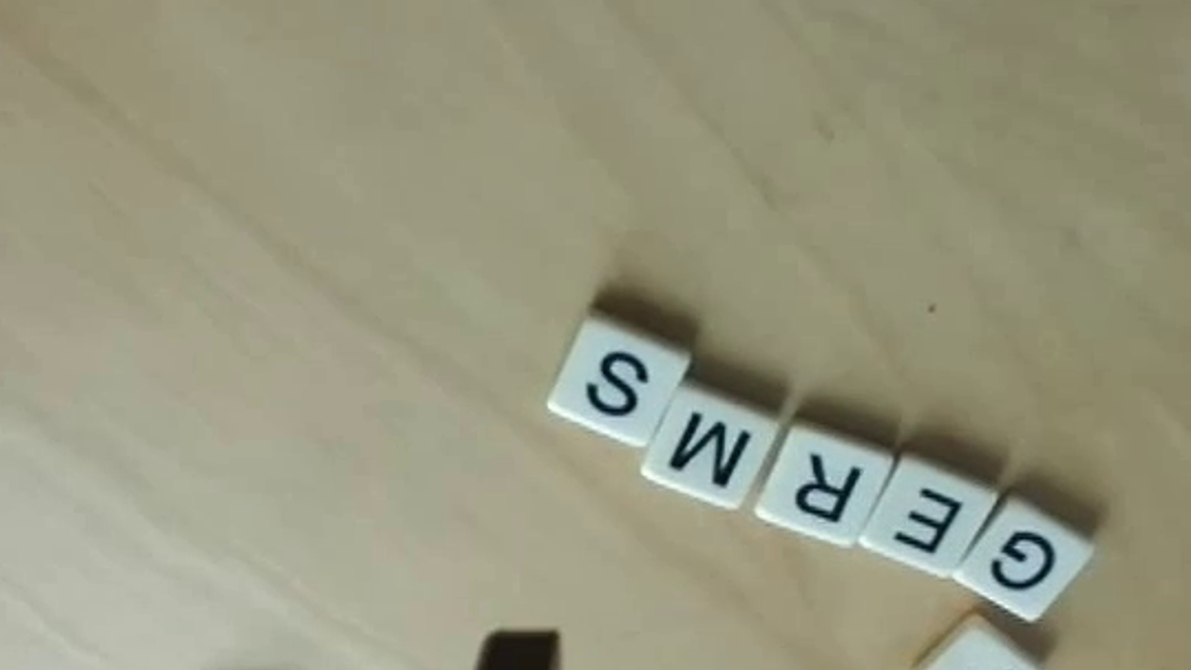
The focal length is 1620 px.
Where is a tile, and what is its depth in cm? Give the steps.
Location: (615, 383)
Edge pixels: (597, 432), (639, 332)
Size in pixels = √((639 - 597)² + (432 - 332)²) = 108 px
True size ≈ 1.9 cm
Depth = focal length × true size / size in pixels = 1620 × 1.9 / 108 = 28.5 cm
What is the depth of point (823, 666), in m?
0.296
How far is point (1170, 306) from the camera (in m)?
0.265
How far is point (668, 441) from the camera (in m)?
0.273
